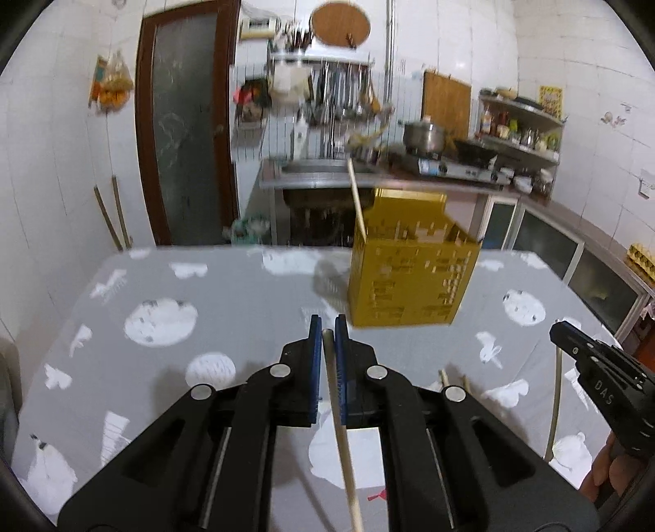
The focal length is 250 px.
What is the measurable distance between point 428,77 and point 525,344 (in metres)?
1.687

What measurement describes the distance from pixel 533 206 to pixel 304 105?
1479 millimetres

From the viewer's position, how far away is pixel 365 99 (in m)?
1.248

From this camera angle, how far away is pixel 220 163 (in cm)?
133.2

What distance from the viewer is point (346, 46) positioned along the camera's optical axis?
3.547 feet

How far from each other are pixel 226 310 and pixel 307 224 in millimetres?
1237

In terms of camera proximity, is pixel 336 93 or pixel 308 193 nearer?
pixel 308 193

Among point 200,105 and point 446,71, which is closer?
point 200,105

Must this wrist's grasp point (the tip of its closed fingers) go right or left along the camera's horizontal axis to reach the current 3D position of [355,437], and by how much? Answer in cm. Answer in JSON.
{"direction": "right", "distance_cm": 2.6}

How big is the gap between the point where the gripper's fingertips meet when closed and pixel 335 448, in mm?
148

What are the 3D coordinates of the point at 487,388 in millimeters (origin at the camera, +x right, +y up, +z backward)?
(191, -153, -230)

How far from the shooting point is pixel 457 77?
4.183 ft

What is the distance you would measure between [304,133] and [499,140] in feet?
4.586

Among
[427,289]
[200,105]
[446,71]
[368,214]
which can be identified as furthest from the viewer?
[446,71]

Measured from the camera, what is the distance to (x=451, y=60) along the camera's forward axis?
3.936ft

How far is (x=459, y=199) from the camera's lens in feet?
3.944

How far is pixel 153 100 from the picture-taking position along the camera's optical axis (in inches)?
39.64

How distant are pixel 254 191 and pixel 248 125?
1.474 ft

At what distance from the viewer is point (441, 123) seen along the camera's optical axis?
56.14 inches

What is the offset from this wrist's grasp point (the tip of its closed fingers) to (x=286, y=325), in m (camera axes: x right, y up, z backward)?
(-0.053, -0.048, -0.187)

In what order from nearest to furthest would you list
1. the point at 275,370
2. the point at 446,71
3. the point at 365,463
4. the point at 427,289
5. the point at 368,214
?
the point at 275,370
the point at 365,463
the point at 427,289
the point at 368,214
the point at 446,71

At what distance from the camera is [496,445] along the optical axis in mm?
41

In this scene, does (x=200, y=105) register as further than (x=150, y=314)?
Yes

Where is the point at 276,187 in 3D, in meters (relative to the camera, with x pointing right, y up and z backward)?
(-0.194, 0.278, -0.922)

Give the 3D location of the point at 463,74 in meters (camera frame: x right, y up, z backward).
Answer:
(0.991, 1.357, -1.267)

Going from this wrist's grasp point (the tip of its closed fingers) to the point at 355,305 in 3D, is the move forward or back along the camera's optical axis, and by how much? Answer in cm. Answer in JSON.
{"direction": "forward", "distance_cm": 18.5}

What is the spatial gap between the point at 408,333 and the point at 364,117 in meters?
1.361
